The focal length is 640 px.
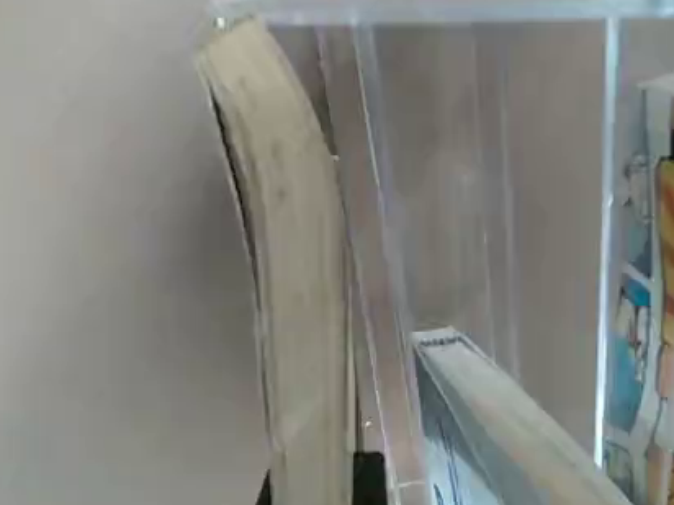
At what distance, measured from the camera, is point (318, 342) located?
10.4cm

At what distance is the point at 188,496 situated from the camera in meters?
0.405

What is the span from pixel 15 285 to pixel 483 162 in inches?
9.88

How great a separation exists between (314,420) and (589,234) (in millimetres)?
276

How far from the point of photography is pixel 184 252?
336 mm

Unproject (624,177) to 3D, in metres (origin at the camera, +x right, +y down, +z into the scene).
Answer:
(0.070, -0.018, 0.150)

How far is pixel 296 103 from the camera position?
0.102 metres

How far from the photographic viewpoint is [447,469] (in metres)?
0.256

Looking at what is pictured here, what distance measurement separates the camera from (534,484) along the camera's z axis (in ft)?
0.578

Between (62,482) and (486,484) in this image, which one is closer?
(486,484)

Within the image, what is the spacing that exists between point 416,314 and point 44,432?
0.228 m

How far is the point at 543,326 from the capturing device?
14.34 inches

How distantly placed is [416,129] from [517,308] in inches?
4.79

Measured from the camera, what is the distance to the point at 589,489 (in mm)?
174

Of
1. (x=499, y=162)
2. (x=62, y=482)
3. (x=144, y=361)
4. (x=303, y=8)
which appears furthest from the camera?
(x=62, y=482)

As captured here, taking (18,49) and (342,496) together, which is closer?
(342,496)

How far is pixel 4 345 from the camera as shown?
35.2 cm

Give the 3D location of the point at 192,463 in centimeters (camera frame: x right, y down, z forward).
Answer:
(-8.9, 13.1, 39.5)

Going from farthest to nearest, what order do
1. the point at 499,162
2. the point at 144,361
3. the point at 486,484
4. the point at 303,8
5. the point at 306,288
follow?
the point at 144,361 > the point at 499,162 > the point at 303,8 > the point at 486,484 > the point at 306,288

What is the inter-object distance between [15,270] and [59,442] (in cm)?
11.4

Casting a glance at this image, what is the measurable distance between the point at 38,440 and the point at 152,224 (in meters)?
0.158

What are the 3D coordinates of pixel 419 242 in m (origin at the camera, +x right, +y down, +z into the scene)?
(0.044, -0.005, 0.337)

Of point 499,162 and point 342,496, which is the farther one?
point 499,162
